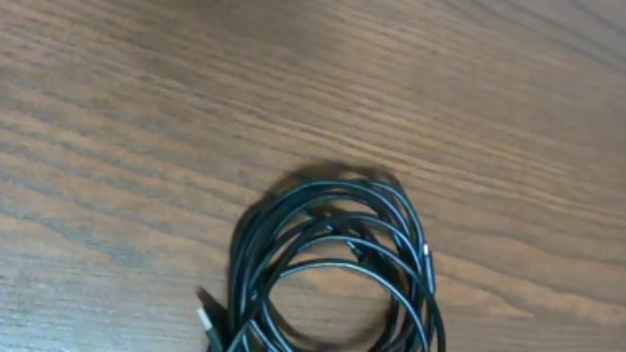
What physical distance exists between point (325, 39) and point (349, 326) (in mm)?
172

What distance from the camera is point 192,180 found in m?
0.279

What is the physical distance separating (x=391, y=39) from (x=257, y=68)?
9.1 cm

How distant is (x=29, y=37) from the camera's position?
9.79 inches

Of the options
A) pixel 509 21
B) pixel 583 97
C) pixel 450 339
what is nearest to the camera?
pixel 450 339

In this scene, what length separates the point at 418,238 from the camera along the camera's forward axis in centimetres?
32.1

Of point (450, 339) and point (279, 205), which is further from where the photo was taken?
point (450, 339)

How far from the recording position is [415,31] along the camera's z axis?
341 millimetres

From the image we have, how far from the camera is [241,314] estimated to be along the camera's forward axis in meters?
0.275

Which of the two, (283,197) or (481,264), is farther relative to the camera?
(481,264)

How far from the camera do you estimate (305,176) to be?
1.001ft

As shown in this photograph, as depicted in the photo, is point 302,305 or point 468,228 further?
point 468,228

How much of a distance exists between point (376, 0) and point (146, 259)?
20.6cm

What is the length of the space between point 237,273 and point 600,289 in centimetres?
29.0

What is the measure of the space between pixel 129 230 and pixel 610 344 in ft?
1.204

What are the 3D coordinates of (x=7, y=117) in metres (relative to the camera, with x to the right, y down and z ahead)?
(-0.145, -0.028, 0.243)

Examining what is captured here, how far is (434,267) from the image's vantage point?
0.341 metres

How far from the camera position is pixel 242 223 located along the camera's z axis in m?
0.289

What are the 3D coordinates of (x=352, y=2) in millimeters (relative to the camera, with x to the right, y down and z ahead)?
(23, -104, 323)

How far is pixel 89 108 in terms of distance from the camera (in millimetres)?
259

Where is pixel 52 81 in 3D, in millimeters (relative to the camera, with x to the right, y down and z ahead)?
(-127, -46, 252)

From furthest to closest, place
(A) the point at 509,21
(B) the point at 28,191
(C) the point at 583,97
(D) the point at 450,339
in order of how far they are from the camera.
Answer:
1. (C) the point at 583,97
2. (A) the point at 509,21
3. (D) the point at 450,339
4. (B) the point at 28,191

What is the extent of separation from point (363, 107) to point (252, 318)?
0.142m
